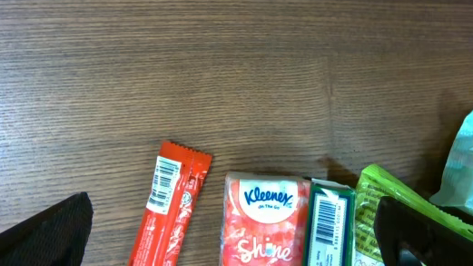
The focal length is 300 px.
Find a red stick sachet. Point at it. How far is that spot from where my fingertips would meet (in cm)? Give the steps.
Where the fingertips would meet: pixel (232, 209), depth ≈ 9.5 cm
Red stick sachet: pixel (182, 165), depth ≈ 18.9 cm
Ahead = object depth - fingertip depth = 18.9 - 9.5 = 9.4 cm
Right of the fingertips ≈ -3.2 cm
Down from the fingertips ≈ 0.6 cm
Total distance = sqrt(ahead^2 + right^2 + down^2) = sqrt(9.4^2 + (-3.2)^2 + 0.6^2) = 9.9 cm
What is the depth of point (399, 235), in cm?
8.1
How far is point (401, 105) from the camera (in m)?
0.230
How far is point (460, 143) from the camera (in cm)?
22.0
